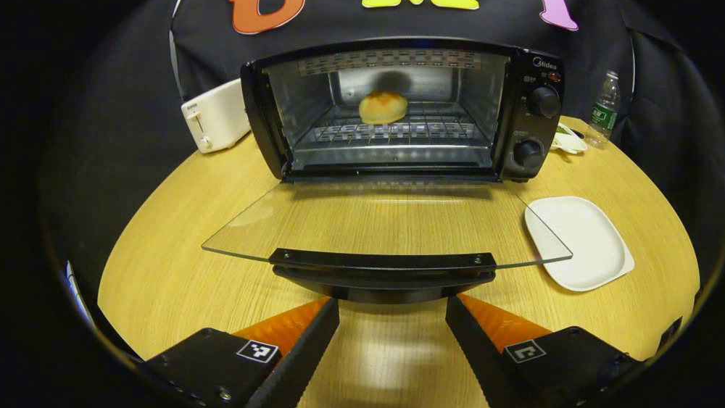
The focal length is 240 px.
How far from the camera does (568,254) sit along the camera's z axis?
0.157 metres

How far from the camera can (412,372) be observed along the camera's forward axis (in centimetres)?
12.4

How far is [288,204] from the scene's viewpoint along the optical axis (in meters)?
0.291

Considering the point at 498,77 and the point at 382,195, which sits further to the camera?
the point at 382,195

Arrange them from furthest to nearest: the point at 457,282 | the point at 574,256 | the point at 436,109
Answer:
1. the point at 436,109
2. the point at 574,256
3. the point at 457,282

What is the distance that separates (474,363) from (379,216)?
0.636ft

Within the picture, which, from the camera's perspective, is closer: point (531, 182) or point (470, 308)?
point (470, 308)

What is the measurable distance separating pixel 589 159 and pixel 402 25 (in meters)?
0.588

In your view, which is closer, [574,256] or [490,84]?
[574,256]

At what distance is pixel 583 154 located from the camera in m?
0.274

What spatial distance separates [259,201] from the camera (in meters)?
0.305

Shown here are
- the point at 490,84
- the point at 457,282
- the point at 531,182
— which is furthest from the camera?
the point at 531,182

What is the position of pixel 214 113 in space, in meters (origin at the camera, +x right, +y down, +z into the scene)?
(-0.320, -0.209, 0.379)

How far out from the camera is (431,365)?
0.412 ft

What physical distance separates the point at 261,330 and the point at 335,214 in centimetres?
18.1

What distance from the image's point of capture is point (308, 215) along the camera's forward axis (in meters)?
0.271

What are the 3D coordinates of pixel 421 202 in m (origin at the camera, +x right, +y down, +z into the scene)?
(0.068, -0.002, 0.259)

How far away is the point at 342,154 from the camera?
0.279m

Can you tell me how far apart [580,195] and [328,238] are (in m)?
0.336

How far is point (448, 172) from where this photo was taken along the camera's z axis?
24.8 centimetres

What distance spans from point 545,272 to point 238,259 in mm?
319

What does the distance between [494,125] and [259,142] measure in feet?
0.892

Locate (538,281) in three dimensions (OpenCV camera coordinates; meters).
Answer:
(0.155, 0.082, 0.153)
